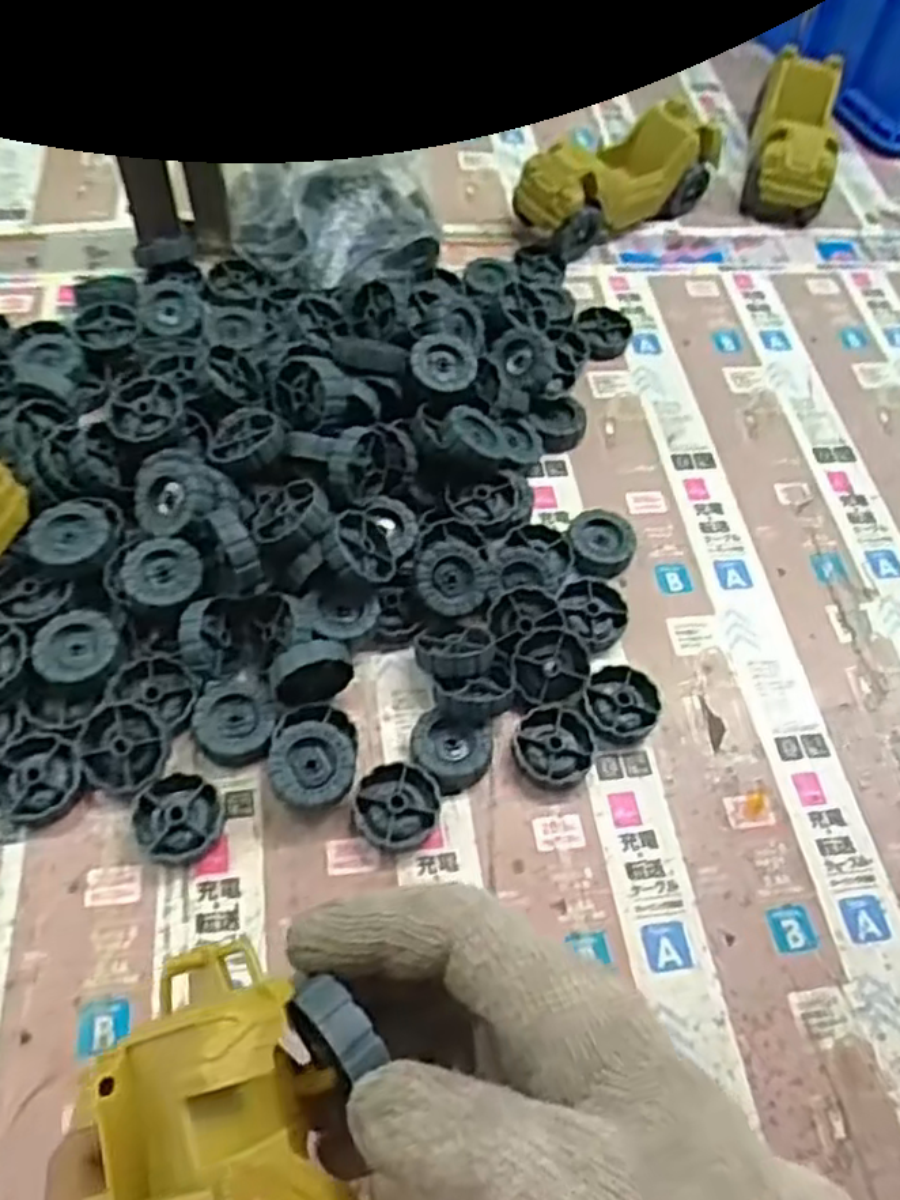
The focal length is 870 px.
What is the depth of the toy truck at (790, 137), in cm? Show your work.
Opposite edges: (793, 48), (773, 224)
Real span ~ 13.8 cm
Span in pixels = sqrt((793 - 773)**2 + (224 - 48)**2) = 177 px
Depth = focal length * real span / span in pixels = 870 * 13.8 / 177 = 67.8 cm
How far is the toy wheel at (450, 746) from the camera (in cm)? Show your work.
Opposite edges: (444, 713), (444, 795)
Real span ~ 3.9 cm
Span in pixels = 795 - 713 = 82 px
Depth = focal length * real span / span in pixels = 870 * 3.9 / 82 = 41.4 cm
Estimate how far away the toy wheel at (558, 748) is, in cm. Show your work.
Opposite edges: (553, 705), (552, 791)
Real span ~ 4.1 cm
Span in pixels = sqrt((553 - 552)**2 + (791 - 705)**2) = 86 px
Depth = focal length * real span / span in pixels = 870 * 4.1 / 86 = 41.5 cm
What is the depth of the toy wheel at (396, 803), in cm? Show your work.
Opposite edges: (396, 762), (396, 855)
Real span ~ 4.3 cm
Span in pixels = 855 - 762 = 93 px
Depth = focal length * real span / span in pixels = 870 * 4.3 / 93 = 40.2 cm
